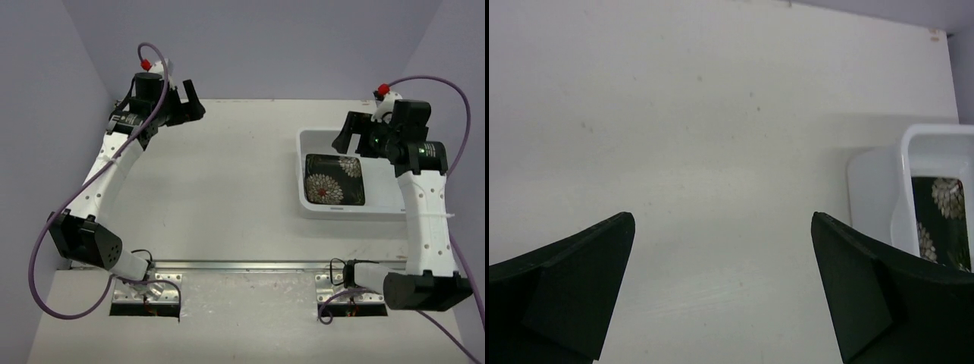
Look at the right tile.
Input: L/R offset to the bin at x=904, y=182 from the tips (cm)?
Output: 24.0 cm right.
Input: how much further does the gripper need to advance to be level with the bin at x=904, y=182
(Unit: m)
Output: 0.177 m.
